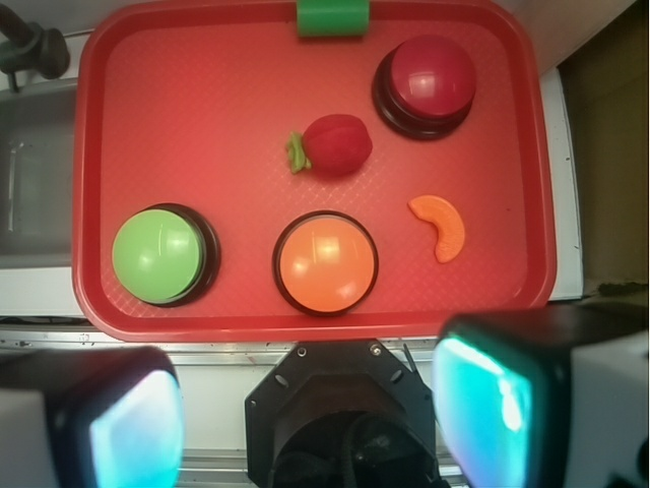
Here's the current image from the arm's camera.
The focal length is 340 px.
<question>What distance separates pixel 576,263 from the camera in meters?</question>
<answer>0.30 meters.</answer>
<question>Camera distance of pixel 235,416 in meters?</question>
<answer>0.28 meters.</answer>
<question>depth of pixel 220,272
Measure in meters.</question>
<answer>0.29 meters.</answer>
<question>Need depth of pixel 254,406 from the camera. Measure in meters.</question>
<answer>0.27 meters.</answer>
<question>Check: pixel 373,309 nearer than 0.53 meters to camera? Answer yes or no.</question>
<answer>Yes.</answer>
